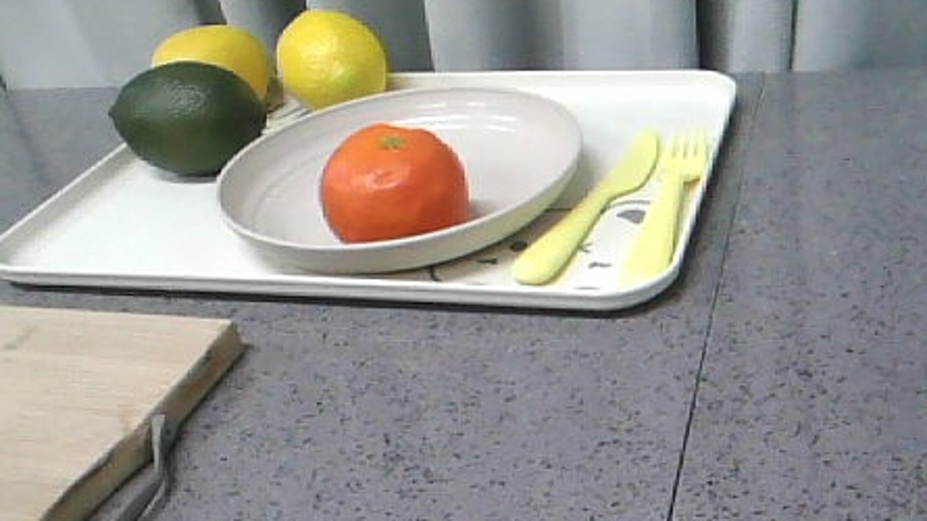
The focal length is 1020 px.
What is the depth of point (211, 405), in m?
0.446
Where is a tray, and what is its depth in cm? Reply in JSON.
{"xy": [128, 226], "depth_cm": 58.7}
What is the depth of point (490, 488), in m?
0.384
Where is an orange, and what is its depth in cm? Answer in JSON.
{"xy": [390, 184], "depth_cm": 48.3}
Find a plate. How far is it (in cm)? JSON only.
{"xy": [515, 138], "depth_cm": 61.3}
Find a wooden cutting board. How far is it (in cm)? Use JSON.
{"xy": [38, 399], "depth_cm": 43.5}
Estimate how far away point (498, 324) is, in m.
0.474
